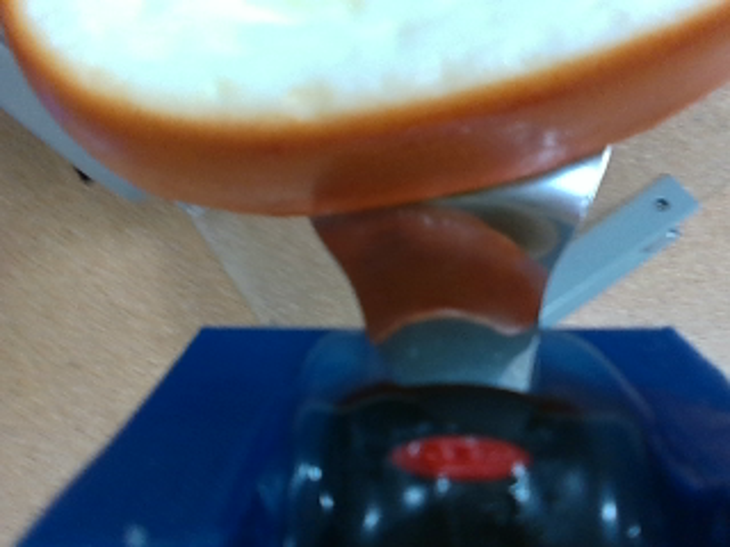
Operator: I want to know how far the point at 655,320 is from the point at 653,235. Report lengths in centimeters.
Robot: About 6.7cm.
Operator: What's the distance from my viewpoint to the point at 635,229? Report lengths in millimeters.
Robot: Its depth is about 334mm.
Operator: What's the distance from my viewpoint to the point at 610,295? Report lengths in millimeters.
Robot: Roughly 387mm from the viewpoint.
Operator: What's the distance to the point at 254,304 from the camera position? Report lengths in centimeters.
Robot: The point at 254,304 sits about 40.9cm away.
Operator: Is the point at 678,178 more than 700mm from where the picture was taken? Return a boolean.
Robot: False
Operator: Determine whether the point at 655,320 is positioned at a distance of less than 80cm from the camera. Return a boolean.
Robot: True
